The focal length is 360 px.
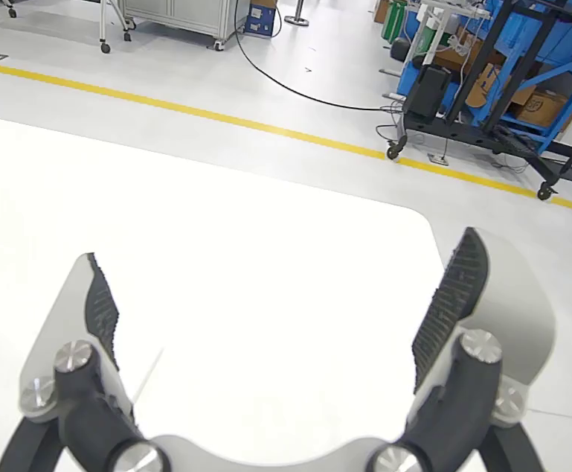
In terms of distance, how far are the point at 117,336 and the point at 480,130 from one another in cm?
253.5

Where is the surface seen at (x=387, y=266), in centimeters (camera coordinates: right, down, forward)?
(12.2, 3.7, 42.6)

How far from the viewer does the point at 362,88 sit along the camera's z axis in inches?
112.93

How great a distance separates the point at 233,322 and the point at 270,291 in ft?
0.178

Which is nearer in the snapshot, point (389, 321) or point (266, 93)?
point (389, 321)

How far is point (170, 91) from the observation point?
7.311 feet

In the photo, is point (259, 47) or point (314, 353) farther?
point (259, 47)

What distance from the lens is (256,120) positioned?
2.163m

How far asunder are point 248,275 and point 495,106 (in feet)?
7.934

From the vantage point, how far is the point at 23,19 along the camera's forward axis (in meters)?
2.658

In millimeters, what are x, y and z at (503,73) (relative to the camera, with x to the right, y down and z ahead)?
(1383, -1021, 2273)

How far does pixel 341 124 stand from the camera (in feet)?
7.661

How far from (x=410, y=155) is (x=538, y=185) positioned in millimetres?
826

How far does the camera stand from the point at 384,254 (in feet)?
1.444

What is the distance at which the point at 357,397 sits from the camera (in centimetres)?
30.6

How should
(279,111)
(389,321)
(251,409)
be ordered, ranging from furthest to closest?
(279,111), (389,321), (251,409)

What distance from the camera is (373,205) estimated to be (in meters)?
0.508

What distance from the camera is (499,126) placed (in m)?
2.268

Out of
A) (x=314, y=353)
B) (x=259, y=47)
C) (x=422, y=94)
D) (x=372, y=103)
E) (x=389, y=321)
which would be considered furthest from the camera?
(x=259, y=47)

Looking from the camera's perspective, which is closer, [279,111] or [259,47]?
[279,111]

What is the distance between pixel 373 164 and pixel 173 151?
1.097 meters

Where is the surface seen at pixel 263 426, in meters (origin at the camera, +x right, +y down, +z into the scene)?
(-0.015, 0.147, 0.271)

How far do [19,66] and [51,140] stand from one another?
2367 millimetres
